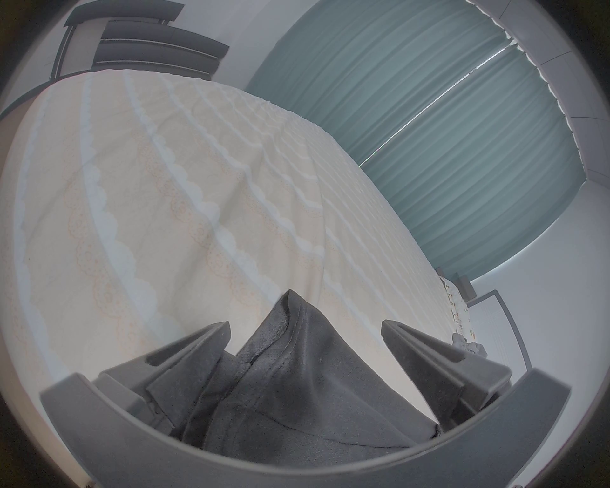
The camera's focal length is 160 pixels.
Q1. What depth does the camera see the surface at [439, 275] at? Measure in centimeters. Use a full sentence.
A1. The distance between the camera and the surface at [439, 275] comes out to 139.3 centimetres.

Q2. Which has more distance from the camera: the surface at [347, 103] or the surface at [422, 319]? Use a full sentence.
A2. Comparing how far the surface at [422, 319] and the surface at [347, 103] are from the camera, the farther is the surface at [347, 103].

Q3. Which has more distance from the camera: the surface at [214, 358] or the surface at [311, 283]? Use a full sentence.
A3. In this photo, of the surface at [311, 283] and the surface at [214, 358], the more distant one is the surface at [311, 283].

Q4. Which has the lower depth value, the surface at [321, 122] or the surface at [297, 251]? Use a full sentence.
A4. Comparing how far the surface at [321, 122] and the surface at [297, 251] are from the camera, the nearer is the surface at [297, 251].

Q5. Kindly provide the distance between the surface at [321, 122] and the surface at [297, 251]. Measure in centimeters. Use a full sentence.
A5. Between the surface at [321, 122] and the surface at [297, 251], the distance is 167.9 centimetres.

Q6. Between the surface at [214, 358] and the surface at [347, 103], what's the distance? Measure in centimeters. Use a full sentence.
A6. The surface at [214, 358] and the surface at [347, 103] are 179.7 centimetres apart.

